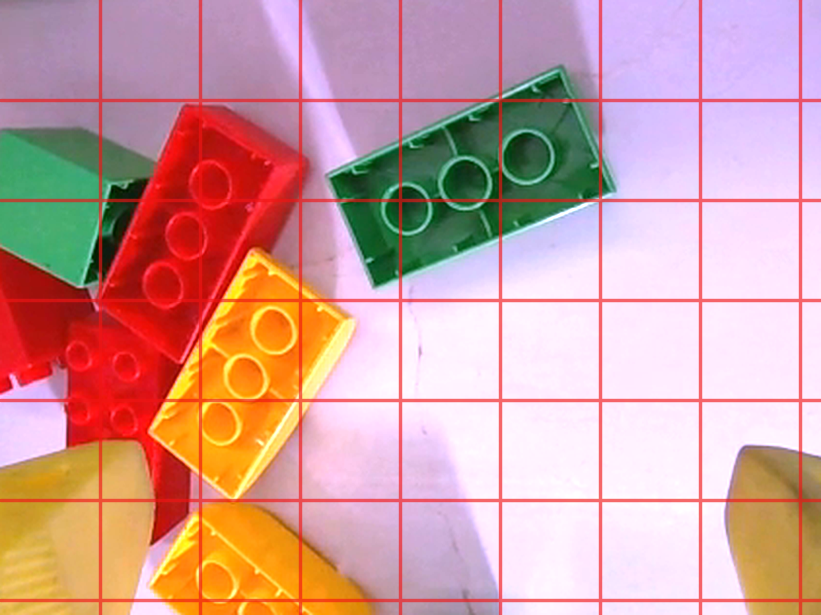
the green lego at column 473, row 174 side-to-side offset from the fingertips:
0.8 centimetres right
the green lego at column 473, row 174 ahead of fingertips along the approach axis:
10.1 centimetres
